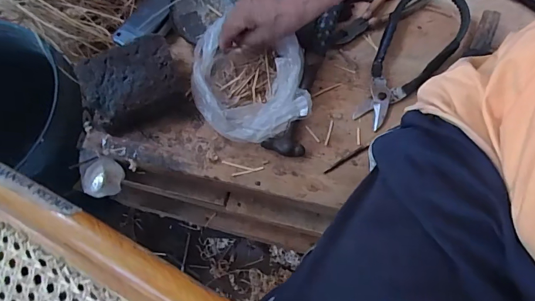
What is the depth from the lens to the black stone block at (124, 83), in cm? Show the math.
Opposite edges: (82, 103), (177, 64)
Actual span parallel to the image plane: about 13.5 cm
Span in the image = sqrt((177 - 82)^2 + (103 - 64)^2) = 103 px
Focal length: about 380 px
Depth = focal length * actual span / span in the image = 380 * 13.5 / 103 = 49.8 cm
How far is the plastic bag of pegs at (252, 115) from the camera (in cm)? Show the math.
Opposite edges: (224, 14), (224, 136)
Actual span parallel to the image plane: about 15.7 cm
Span in the image = 136 - 14 = 122 px
Depth = focal length * actual span / span in the image = 380 * 15.7 / 122 = 48.9 cm
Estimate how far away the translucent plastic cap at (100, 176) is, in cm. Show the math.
Opposite edges: (81, 176), (124, 176)
Actual span parallel to the image plane: about 5.8 cm
Span in the image = 124 - 81 = 43 px
Depth = focal length * actual span / span in the image = 380 * 5.8 / 43 = 51.3 cm
